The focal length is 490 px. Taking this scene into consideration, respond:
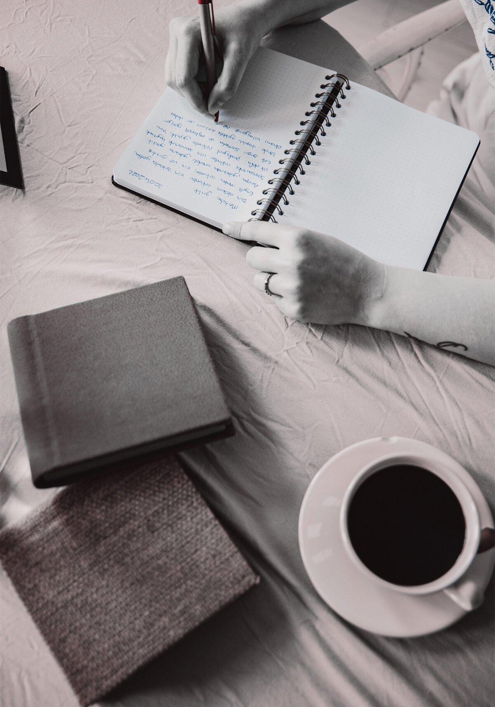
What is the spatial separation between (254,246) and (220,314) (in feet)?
0.32

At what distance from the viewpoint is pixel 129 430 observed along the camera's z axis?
46cm

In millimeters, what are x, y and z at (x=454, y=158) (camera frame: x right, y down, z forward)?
(265, -251, 627)

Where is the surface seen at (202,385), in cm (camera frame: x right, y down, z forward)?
(-4, 3, 47)

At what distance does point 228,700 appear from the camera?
0.45m

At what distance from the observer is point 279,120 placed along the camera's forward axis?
0.65 metres

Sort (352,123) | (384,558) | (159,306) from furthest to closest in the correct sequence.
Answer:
(352,123) → (159,306) → (384,558)

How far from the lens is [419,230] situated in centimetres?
60

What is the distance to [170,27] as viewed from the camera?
0.65 metres

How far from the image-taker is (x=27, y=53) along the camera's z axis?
69 cm

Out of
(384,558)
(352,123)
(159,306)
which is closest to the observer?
(384,558)

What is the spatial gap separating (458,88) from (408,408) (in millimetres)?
625

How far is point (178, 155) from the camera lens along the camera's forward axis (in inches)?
24.6

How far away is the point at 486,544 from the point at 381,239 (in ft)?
1.17

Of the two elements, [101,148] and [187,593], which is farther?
[101,148]

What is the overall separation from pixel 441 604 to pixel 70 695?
35 cm

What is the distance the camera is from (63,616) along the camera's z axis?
16.9 inches

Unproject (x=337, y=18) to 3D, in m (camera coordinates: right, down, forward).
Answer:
(0.28, -1.05, 1.54)

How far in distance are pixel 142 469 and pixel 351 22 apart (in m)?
1.63

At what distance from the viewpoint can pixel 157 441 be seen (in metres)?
0.46

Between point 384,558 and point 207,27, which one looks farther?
point 207,27

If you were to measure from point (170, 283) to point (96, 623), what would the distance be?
328 mm
